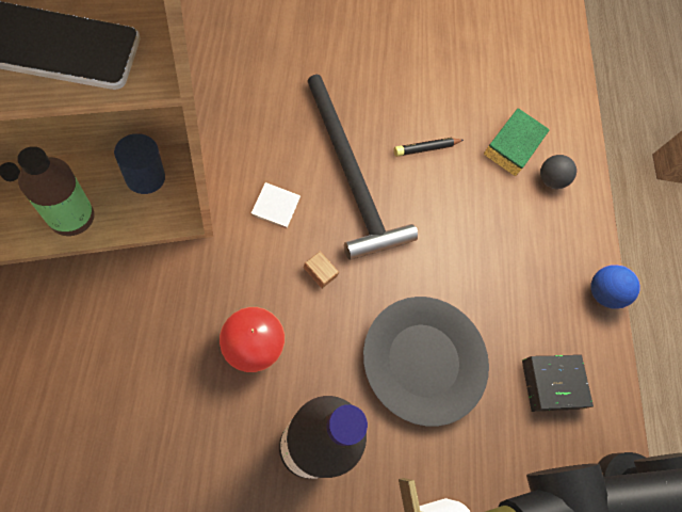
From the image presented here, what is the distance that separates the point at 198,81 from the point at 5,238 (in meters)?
0.375

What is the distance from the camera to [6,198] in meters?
0.741

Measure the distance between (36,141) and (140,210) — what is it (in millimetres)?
164

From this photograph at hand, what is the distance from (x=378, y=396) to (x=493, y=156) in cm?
45.0

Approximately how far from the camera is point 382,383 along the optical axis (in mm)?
725

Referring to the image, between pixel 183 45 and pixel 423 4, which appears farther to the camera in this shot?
pixel 423 4

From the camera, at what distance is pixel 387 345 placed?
0.753m

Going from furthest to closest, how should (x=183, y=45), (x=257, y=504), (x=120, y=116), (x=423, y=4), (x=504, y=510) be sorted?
(x=423, y=4)
(x=120, y=116)
(x=257, y=504)
(x=504, y=510)
(x=183, y=45)

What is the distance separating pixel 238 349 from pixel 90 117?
37.1 cm

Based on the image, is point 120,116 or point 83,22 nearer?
point 83,22

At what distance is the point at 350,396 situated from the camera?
724mm

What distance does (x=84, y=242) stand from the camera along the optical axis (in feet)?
2.411

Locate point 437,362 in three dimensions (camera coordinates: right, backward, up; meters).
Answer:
(0.136, -0.758, -0.150)

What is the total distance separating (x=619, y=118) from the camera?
199.8 cm

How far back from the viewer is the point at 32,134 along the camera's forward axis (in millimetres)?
726

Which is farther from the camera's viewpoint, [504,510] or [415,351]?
[415,351]

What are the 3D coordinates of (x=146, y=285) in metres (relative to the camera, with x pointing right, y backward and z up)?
(-0.267, -0.738, -0.040)

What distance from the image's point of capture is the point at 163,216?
76.8cm

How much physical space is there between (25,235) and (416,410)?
22.74 inches

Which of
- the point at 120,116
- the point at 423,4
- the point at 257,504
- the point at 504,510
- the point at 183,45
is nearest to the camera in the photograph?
the point at 183,45

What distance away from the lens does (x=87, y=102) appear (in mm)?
476

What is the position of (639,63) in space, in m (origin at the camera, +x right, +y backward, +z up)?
(1.185, -2.129, 0.763)

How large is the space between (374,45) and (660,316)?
4.359 ft
